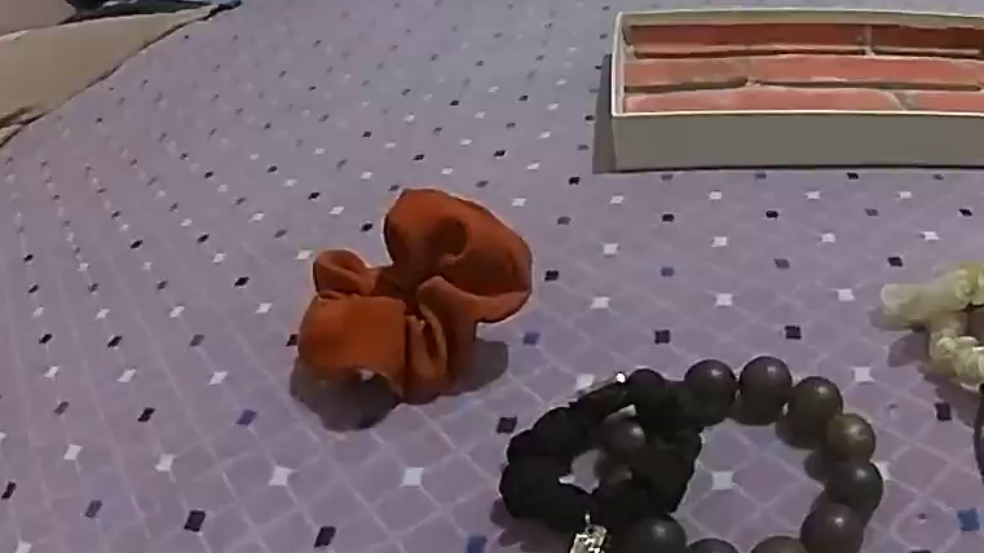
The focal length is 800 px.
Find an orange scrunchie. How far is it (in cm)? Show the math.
Position in the image: (417, 304)
Endpoints: (327, 384), (485, 207)
Span in pixels = √((485 - 327)² + (384 - 207)²) = 237 px
Real span ≈ 8.8 cm
Depth = focal length · real span / span in pixels = 800 · 8.8 / 237 = 29.7 cm
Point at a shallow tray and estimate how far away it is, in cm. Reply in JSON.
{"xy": [856, 142], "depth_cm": 42.1}
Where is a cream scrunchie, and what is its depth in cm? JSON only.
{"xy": [979, 317], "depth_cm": 29.4}
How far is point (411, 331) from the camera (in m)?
0.29
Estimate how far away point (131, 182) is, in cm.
54.7
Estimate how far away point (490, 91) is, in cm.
59.9
